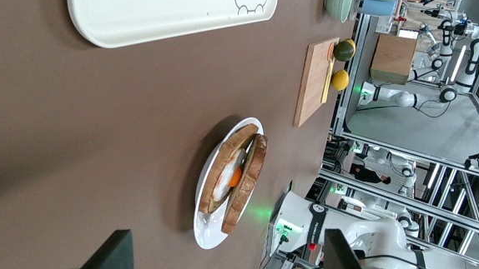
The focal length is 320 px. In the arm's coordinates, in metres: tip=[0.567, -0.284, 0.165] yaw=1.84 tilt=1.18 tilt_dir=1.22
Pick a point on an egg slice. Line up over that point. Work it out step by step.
Egg slice: at (222, 189)
Going straight down, the gripper lands at: (21, 139)
Gap right in the picture: about 0.179 m
Gap up in the picture: about -0.227 m
Picture right, in the arm's axes = (cos(yaw), sin(yaw)) = (cos(1.84), sin(1.84)) = (-0.266, 0.964)
Picture up, in the arm's axes = (-sin(yaw), cos(yaw)) = (-0.964, -0.266)
Move = gap right * picture right + gap up * picture up = 0.179 * (-0.266, 0.964) + (-0.227) * (-0.964, -0.266) = (0.171, 0.233) m
New position = tip + move = (0.567, -0.284) + (0.171, 0.233) = (0.738, -0.051) m
Distance to move = sqrt(0.171^2 + 0.233^2) = 0.289 m
Lined up before moving (within 0.02 m)? 0.289 >= 0.02, so no
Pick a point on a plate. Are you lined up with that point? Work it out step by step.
Plate: at (207, 224)
Going straight down, the gripper lands at: (21, 139)
Gap right in the picture: about 0.160 m
Gap up in the picture: about -0.306 m
Picture right, in the arm's axes = (cos(yaw), sin(yaw)) = (cos(1.84), sin(1.84)) = (-0.266, 0.964)
Picture up, in the arm's axes = (-sin(yaw), cos(yaw)) = (-0.964, -0.266)
Move = gap right * picture right + gap up * picture up = 0.160 * (-0.266, 0.964) + (-0.306) * (-0.964, -0.266) = (0.252, 0.236) m
New position = tip + move = (0.567, -0.284) + (0.252, 0.236) = (0.819, -0.048) m
Distance to move = sqrt(0.252^2 + 0.236^2) = 0.345 m
Lined up (within 0.02 m)? 0.345 >= 0.02, so no
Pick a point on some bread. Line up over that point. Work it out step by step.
Bread: at (240, 195)
Going straight down, the gripper lands at: (21, 139)
Gap right in the picture: about 0.180 m
Gap up in the picture: about -0.226 m
Picture right, in the arm's axes = (cos(yaw), sin(yaw)) = (cos(1.84), sin(1.84)) = (-0.266, 0.964)
Picture up, in the arm's axes = (-sin(yaw), cos(yaw)) = (-0.964, -0.266)
Move = gap right * picture right + gap up * picture up = 0.180 * (-0.266, 0.964) + (-0.226) * (-0.964, -0.266) = (0.170, 0.234) m
New position = tip + move = (0.567, -0.284) + (0.170, 0.234) = (0.737, -0.050) m
Distance to move = sqrt(0.170^2 + 0.234^2) = 0.289 m
Lined up before moving (within 0.02 m)? 0.289 >= 0.02, so no
